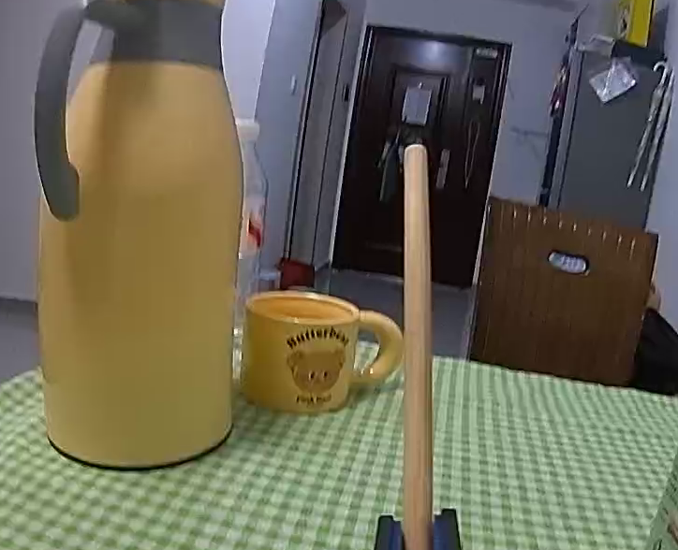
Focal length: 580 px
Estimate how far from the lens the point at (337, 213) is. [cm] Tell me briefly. The depth at the point at (337, 213) is 485 cm.
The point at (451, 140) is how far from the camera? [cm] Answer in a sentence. The z-distance from the camera to the point at (451, 140) is 459 cm.
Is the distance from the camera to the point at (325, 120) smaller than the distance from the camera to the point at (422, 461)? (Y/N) N
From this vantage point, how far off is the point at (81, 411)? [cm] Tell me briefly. The depth of the point at (81, 411) is 33 cm.
